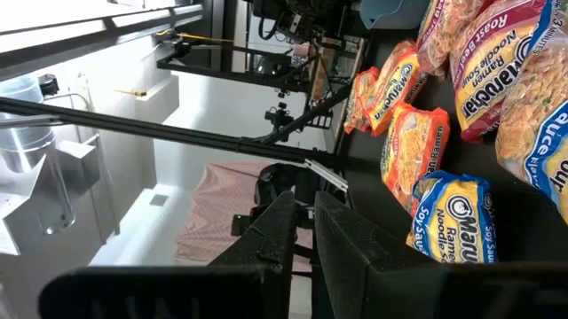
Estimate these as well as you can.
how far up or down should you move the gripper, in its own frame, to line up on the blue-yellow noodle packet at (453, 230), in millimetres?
Down 86 millimetres.
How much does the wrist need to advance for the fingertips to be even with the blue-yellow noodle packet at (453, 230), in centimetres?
11.0 centimetres.
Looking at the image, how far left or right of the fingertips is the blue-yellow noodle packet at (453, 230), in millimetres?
Right 129 millimetres.
